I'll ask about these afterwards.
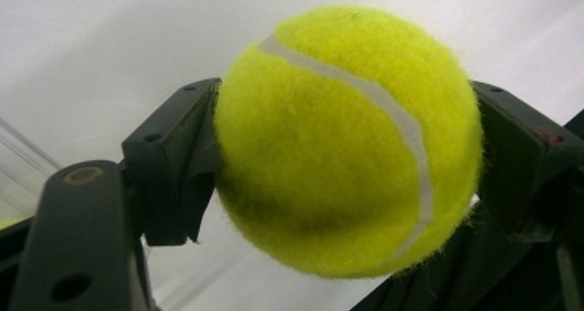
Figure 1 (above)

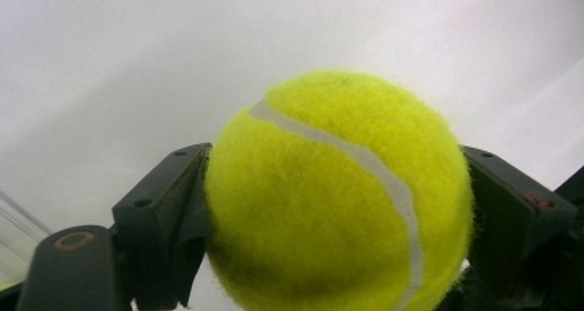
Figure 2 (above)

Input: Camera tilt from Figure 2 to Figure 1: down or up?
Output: down
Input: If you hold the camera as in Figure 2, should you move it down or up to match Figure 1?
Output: down
